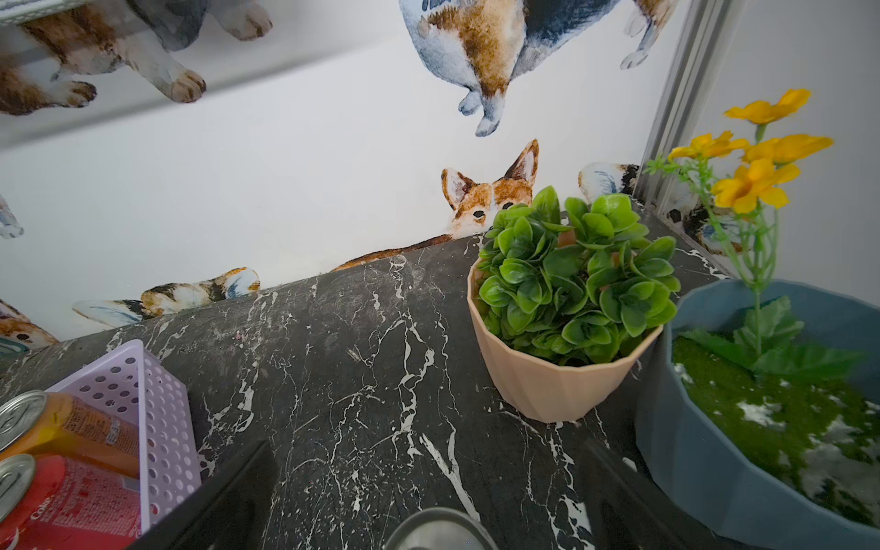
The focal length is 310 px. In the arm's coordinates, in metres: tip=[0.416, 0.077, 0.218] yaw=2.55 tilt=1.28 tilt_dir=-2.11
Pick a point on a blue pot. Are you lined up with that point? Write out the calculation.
Blue pot: at (704, 474)
Where the gripper would land if lowered straight down: (454, 507)
Error right in the image ≈ 0.136 m
Error up in the image ≈ 0.022 m
Image right, in the arm's axes = (cos(yaw), sin(yaw)) = (cos(2.55), sin(2.55)) = (-0.830, 0.558)
Image up, in the arm's axes = (-sin(yaw), cos(yaw)) = (-0.558, -0.830)
Move = error right × image right + error up × image up = 0.136 × (-0.830, 0.558) + 0.022 × (-0.558, -0.830) = (-0.125, 0.058) m
Goal = tip + move = (0.416, 0.077) + (-0.125, 0.058) = (0.291, 0.135) m
Distance to move = √((-0.125)² + 0.058²) = 0.138 m
Lined up (within 0.02 m)? 0.138 ≥ 0.02, so no
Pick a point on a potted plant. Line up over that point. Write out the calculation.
Potted plant: at (759, 419)
Where the gripper would land if lowered straight down: (454, 507)
Error right in the image ≈ 0.189 m
Error up in the image ≈ 0.052 m
Image right, in the arm's axes = (cos(yaw), sin(yaw)) = (cos(2.55), sin(2.55)) = (-0.830, 0.558)
Image up, in the arm's axes = (-sin(yaw), cos(yaw)) = (-0.558, -0.830)
Move = error right × image right + error up × image up = 0.189 × (-0.830, 0.558) + 0.052 × (-0.558, -0.830) = (-0.186, 0.062) m
Goal = tip + move = (0.416, 0.077) + (-0.186, 0.062) = (0.230, 0.139) m
Distance to move = √((-0.186)² + 0.062²) = 0.196 m
Lined up before the move (within 0.02 m)? 0.196 ≥ 0.02, so no
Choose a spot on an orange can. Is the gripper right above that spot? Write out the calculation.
Orange can: at (62, 420)
Where the gripper would land if lowered straight down: (454, 507)
Error right in the image ≈ -0.341 m
Error up in the image ≈ 0.077 m
Image right, in the arm's axes = (cos(yaw), sin(yaw)) = (cos(2.55), sin(2.55)) = (-0.830, 0.558)
Image up, in the arm's axes = (-sin(yaw), cos(yaw)) = (-0.558, -0.830)
Move = error right × image right + error up × image up = -0.341 × (-0.830, 0.558) + 0.077 × (-0.558, -0.830) = (0.240, -0.254) m
Goal = tip + move = (0.416, 0.077) + (0.240, -0.254) = (0.656, -0.177) m
Distance to move = √(0.240² + (-0.254)²) = 0.349 m
Lined up (within 0.02 m)? 0.349 ≥ 0.02, so no
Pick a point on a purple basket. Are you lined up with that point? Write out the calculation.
Purple basket: at (120, 382)
Where the gripper would land if lowered straight down: (454, 507)
Error right in the image ≈ -0.382 m
Error up in the image ≈ 0.141 m
Image right, in the arm's axes = (cos(yaw), sin(yaw)) = (cos(2.55), sin(2.55)) = (-0.830, 0.558)
Image up, in the arm's axes = (-sin(yaw), cos(yaw)) = (-0.558, -0.830)
Move = error right × image right + error up × image up = -0.382 × (-0.830, 0.558) + 0.141 × (-0.558, -0.830) = (0.238, -0.330) m
Goal = tip + move = (0.416, 0.077) + (0.238, -0.330) = (0.654, -0.253) m
Distance to move = √(0.238² + (-0.330)²) = 0.407 m
Lined up (within 0.02 m)? 0.407 ≥ 0.02, so no
